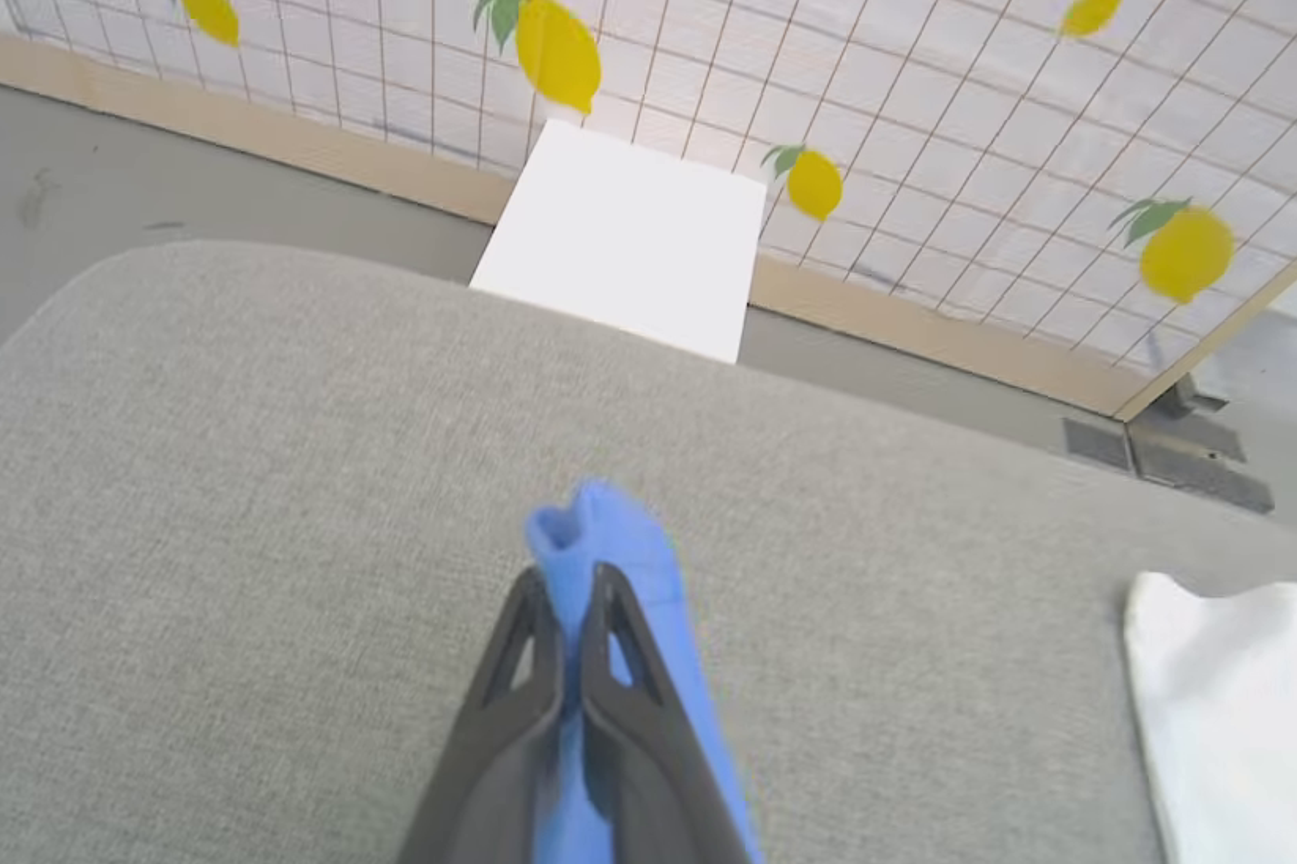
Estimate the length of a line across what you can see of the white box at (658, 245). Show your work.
Real size: about 22.2 cm
Edges: (509, 201), (753, 273)
Apparent size = sqrt((753 - 509)^2 + (273 - 201)^2) = 254 px
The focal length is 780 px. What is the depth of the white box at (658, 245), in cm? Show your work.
Distance = focal length * real size / apparent size = 780 * 22.2 / 254 = 68.2 cm
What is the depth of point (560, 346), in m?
0.31
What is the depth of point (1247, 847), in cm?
22.9
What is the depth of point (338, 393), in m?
0.29
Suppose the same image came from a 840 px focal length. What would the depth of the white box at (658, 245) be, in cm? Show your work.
Distance = focal length * real size / apparent size = 840 * 22.2 / 254 = 73.4 cm
